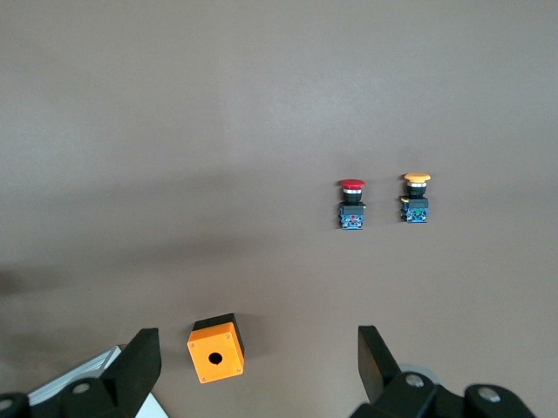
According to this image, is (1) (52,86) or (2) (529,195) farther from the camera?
(2) (529,195)

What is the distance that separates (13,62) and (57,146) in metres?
0.129

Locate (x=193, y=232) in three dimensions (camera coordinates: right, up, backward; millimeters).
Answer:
(-143, -37, -551)

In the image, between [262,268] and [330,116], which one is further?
[262,268]

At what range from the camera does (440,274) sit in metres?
0.591

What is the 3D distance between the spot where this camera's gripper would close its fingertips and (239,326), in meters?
0.454

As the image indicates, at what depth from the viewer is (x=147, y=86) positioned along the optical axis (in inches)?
19.75

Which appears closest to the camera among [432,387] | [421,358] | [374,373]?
[432,387]

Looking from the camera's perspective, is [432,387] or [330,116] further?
[330,116]

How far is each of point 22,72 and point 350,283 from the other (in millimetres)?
605

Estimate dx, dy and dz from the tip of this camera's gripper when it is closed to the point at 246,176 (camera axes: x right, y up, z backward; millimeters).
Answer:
(-44, 114, -374)

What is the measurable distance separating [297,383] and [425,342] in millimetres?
248

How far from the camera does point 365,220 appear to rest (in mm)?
563

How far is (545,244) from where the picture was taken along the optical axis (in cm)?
58.9

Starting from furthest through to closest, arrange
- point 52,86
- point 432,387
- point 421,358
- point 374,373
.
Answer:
point 421,358 > point 52,86 > point 374,373 > point 432,387

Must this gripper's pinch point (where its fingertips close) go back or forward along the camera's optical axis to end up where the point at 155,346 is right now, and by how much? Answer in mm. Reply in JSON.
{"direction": "back", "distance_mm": 19}

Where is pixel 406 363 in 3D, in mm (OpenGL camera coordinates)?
(234, -286, -624)

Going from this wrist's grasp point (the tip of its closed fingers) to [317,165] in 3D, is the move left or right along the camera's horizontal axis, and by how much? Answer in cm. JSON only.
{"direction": "right", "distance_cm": 7.0}

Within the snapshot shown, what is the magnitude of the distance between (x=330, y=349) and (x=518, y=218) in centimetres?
40.1

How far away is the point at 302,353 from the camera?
23.92 inches

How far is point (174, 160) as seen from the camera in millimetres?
526

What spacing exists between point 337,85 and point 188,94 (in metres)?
0.227

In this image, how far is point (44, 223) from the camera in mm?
534

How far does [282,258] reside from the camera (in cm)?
56.8

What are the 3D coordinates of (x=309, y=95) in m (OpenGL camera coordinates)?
(0.043, 0.177, -0.517)

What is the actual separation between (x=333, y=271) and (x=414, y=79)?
33.4cm

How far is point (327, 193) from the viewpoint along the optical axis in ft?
1.804
